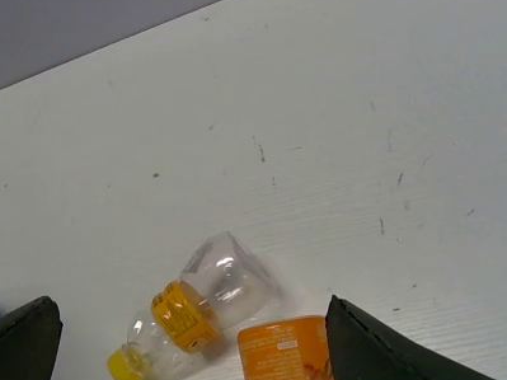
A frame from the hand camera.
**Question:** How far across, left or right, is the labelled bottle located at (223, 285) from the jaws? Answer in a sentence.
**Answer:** To line the gripper up with the labelled bottle located at (223, 285), it needs to move 12 mm to the right.

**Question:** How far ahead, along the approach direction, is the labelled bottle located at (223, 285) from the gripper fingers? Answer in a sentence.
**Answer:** The labelled bottle located at (223, 285) lies ahead of the gripper tips, along the gripper axis, by 139 mm.

